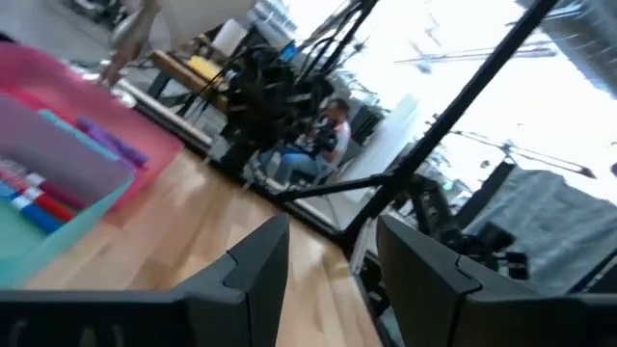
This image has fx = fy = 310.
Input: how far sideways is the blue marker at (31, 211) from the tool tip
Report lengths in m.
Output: 0.269 meters to the left.
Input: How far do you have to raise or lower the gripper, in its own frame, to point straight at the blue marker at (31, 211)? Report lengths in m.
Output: Shift 0.073 meters down.
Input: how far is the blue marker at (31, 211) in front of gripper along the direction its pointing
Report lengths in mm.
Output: Something like 160 millimeters.
